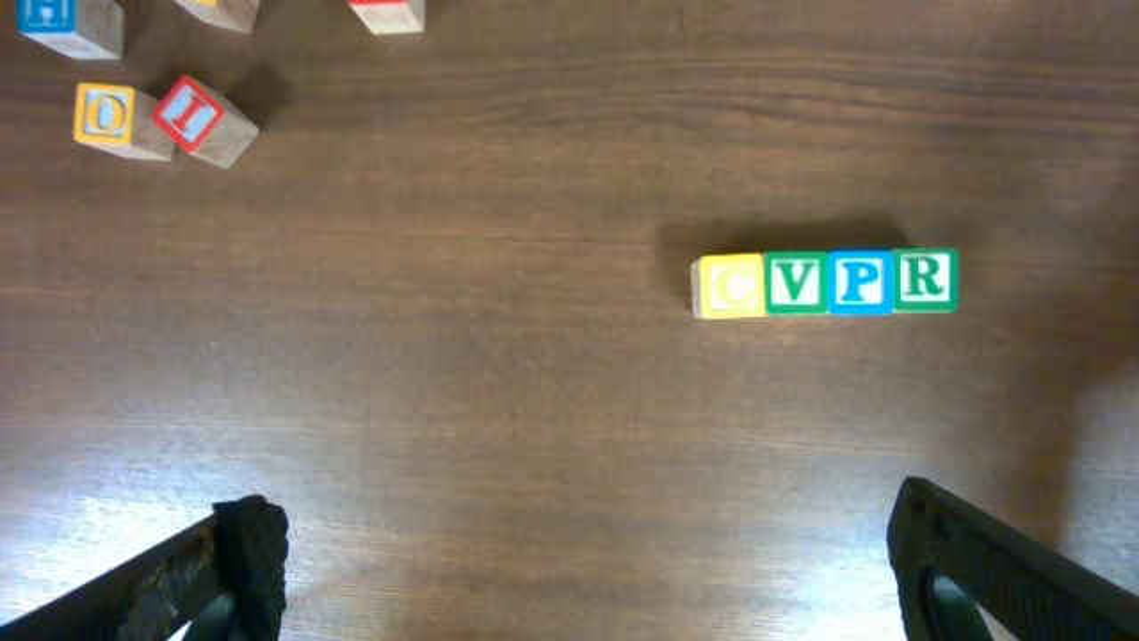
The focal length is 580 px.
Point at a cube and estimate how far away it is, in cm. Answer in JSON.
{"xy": [928, 275], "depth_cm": 27.3}
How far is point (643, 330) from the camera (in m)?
0.311
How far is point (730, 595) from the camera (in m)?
0.310
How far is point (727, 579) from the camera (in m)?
0.310
